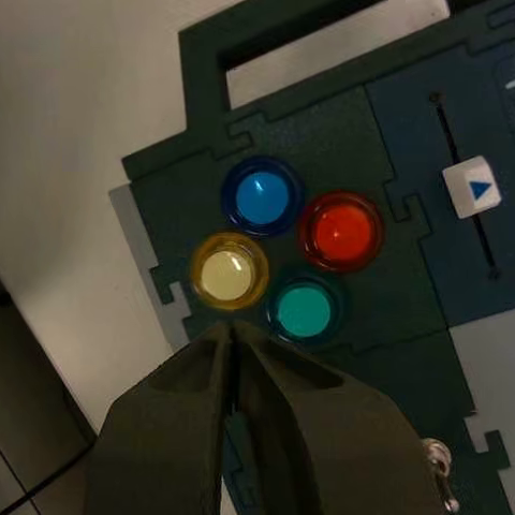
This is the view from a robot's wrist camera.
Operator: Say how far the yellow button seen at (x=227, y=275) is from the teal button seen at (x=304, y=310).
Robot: About 1.3 inches
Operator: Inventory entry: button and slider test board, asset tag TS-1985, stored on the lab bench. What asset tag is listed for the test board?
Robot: The listed asset tag is TS-1985.
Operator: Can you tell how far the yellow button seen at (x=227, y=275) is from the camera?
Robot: About 7.5 inches
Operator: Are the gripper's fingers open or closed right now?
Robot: The gripper looks closed, with its fingers together.
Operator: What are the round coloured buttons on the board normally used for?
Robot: They are normally pressed to trigger something, such as a light or a sound.
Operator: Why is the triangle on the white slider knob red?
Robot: It's actually blue.
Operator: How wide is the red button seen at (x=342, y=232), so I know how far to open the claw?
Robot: About 1.3 inches
